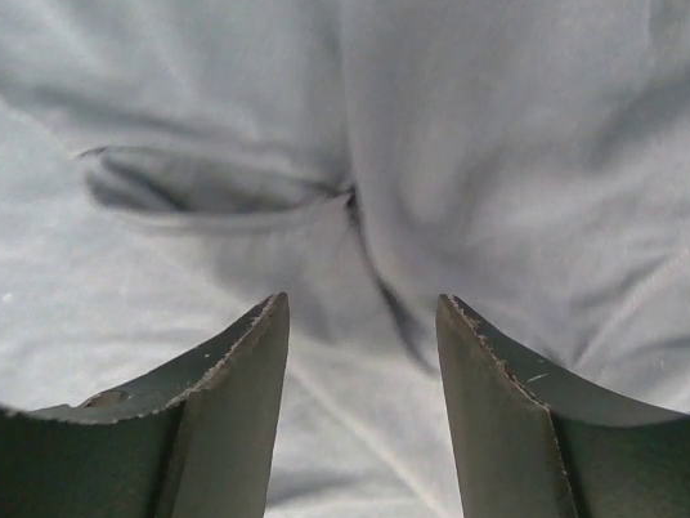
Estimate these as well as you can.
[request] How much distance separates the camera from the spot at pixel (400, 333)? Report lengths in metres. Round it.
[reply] Roughly 0.19 m from the viewpoint.
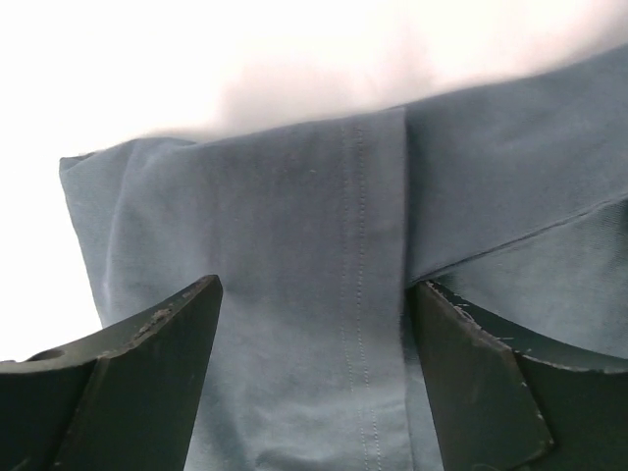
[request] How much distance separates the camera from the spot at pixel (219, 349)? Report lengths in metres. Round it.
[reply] Roughly 0.16 m from the viewpoint.
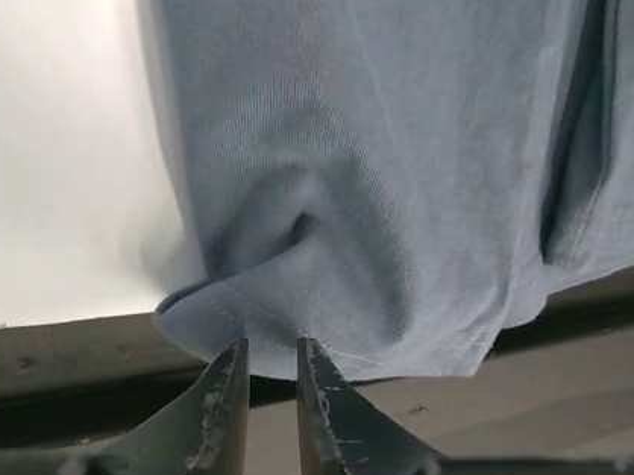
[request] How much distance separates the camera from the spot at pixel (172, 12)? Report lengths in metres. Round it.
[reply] Roughly 0.14 m from the viewpoint.
